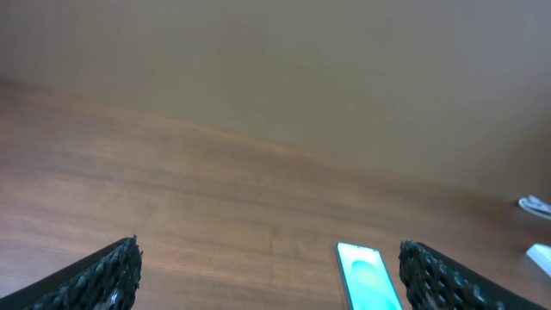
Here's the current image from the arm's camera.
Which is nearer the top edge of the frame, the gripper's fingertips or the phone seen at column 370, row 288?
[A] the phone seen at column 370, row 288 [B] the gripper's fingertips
B
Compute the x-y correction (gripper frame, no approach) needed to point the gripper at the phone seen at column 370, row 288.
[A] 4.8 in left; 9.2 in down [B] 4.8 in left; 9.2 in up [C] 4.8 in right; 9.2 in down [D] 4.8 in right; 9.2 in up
C
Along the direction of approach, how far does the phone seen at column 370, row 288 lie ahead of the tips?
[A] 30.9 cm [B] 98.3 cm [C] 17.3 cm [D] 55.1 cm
C
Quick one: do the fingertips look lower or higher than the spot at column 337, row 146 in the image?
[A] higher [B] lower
B
